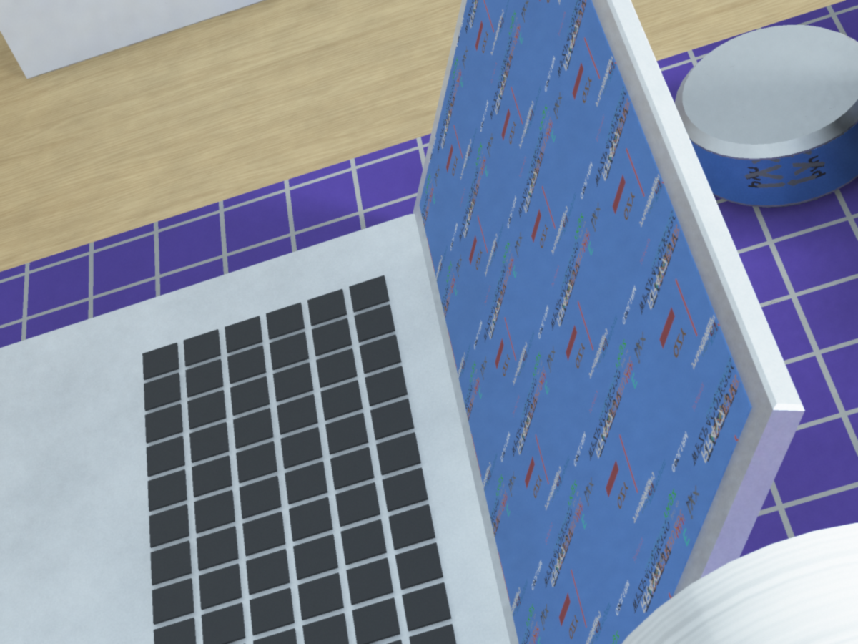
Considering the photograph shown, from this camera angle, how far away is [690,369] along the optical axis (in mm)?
470

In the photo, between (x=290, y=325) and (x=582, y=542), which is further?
(x=290, y=325)

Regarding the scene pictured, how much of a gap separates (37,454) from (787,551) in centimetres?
48.6

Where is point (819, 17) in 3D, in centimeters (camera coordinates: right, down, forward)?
(18.0, -14.0, 83.0)

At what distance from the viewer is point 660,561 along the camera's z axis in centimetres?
48.5

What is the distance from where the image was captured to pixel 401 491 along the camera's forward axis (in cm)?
68.4

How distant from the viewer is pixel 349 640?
0.64 metres

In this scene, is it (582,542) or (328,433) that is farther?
(328,433)

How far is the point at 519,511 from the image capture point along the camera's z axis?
2.021ft

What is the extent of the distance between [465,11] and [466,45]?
0.58 inches

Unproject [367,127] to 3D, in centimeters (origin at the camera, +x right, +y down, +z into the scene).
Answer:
(-7.6, -24.0, 222.7)

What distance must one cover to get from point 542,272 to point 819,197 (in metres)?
0.19

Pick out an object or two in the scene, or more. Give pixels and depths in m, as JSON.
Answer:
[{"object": "can", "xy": [775, 115], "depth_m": 0.738}]

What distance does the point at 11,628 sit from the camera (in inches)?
27.31

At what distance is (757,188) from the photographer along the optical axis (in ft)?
2.43

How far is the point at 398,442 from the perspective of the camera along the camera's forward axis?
2.302 ft

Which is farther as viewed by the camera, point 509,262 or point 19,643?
point 19,643

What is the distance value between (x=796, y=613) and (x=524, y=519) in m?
0.29
